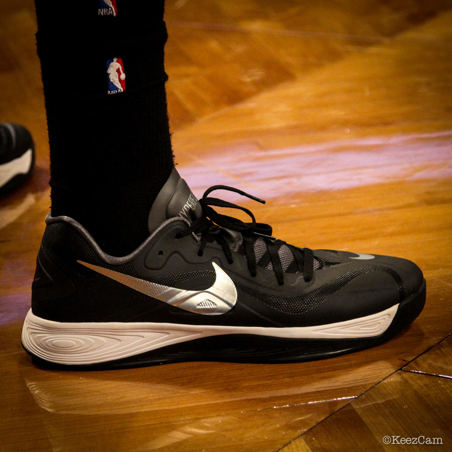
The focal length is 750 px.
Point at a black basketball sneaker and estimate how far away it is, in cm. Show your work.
Location: (209, 294)
Opposite edges: (33, 291), (423, 294)
Size in pixels = √((423 − 33)² + (294 − 291)²) = 390 px
True size ≈ 32.0 cm
Distance from the camera = focal length × true size / size in pixels = 750 × 32.0 / 390 = 61.5 cm
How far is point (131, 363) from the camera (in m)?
0.622
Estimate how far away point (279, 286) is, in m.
0.611
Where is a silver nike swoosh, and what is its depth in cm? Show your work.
Location: (182, 297)
Opposite edges: (78, 261), (235, 301)
Size in pixels = √((235 − 78)² + (301 − 261)²) = 162 px
True size ≈ 13.1 cm
Distance from the camera = focal length × true size / size in pixels = 750 × 13.1 / 162 = 60.6 cm
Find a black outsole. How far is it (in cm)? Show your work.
Location: (259, 345)
Opposite edges: (36, 363), (422, 309)
Size in pixels = √((422 − 36)² + (363 − 309)²) = 390 px
True size ≈ 32.3 cm
Distance from the camera = focal length × true size / size in pixels = 750 × 32.3 / 390 = 62.1 cm
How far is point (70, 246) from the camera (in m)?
0.592
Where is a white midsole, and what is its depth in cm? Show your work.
Location: (165, 334)
Opposite edges: (22, 342), (388, 326)
Size in pixels = √((388 − 22)² + (342 − 326)²) = 366 px
True size ≈ 30.2 cm
Distance from the camera = focal length × true size / size in pixels = 750 × 30.2 / 366 = 61.9 cm
